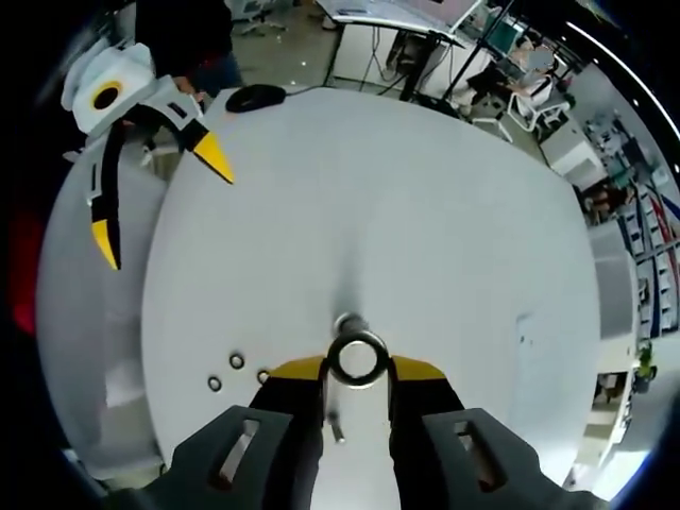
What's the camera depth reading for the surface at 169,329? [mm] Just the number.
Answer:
206
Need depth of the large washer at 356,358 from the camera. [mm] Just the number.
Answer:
243
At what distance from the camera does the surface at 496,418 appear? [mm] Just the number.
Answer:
247
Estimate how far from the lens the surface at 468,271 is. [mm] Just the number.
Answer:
304
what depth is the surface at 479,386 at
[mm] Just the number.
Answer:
259
